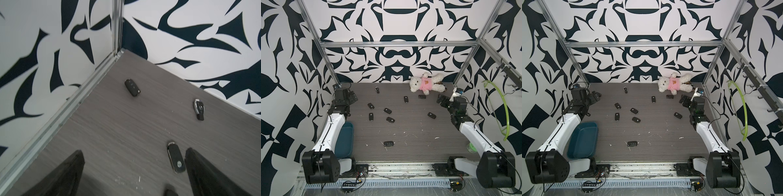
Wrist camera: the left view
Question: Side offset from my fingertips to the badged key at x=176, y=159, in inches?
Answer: About 4.7 inches right.

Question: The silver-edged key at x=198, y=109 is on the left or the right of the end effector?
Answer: Should be right.

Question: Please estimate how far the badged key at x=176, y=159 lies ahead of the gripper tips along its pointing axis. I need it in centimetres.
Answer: I'd say 13.1 centimetres.

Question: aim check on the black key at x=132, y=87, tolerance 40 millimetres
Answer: no

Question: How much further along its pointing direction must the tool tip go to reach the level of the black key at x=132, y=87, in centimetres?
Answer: About 29.4 centimetres.

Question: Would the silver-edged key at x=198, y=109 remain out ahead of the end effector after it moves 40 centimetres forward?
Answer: no

